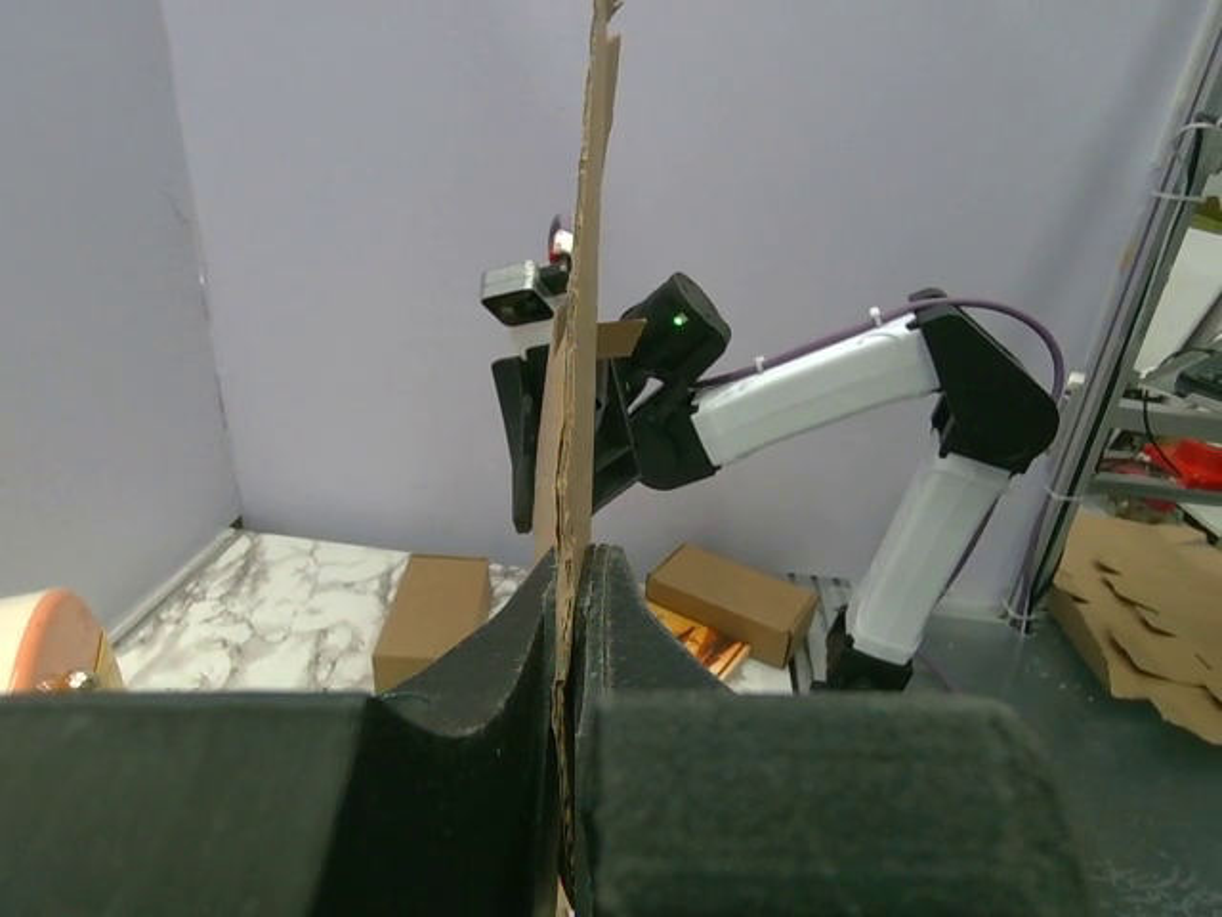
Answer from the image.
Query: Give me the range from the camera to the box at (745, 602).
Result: 85.0 centimetres
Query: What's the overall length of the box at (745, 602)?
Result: 18.5 centimetres
